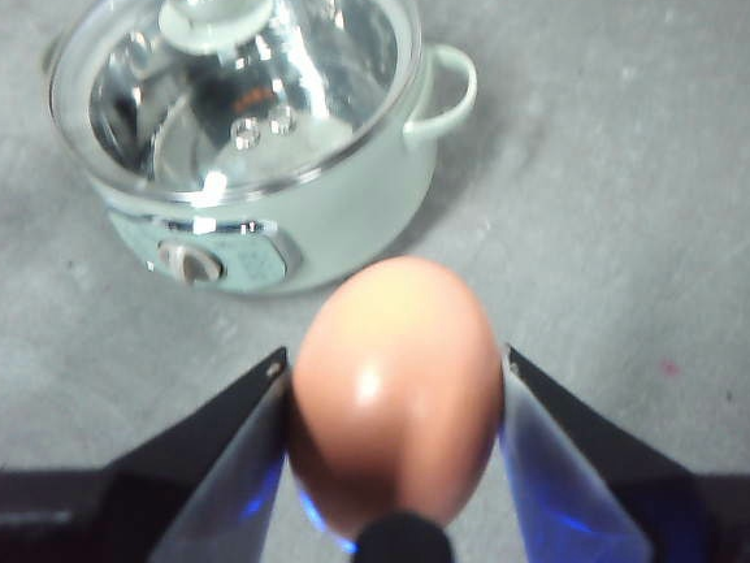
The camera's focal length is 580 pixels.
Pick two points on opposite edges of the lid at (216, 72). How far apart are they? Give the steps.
Real span ~ 24.1 cm
Endpoints: (53, 72), (415, 72)
Apparent span = 415 - 53 = 362 px
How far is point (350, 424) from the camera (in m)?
0.099
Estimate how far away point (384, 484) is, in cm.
9.7
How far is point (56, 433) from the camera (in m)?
0.400
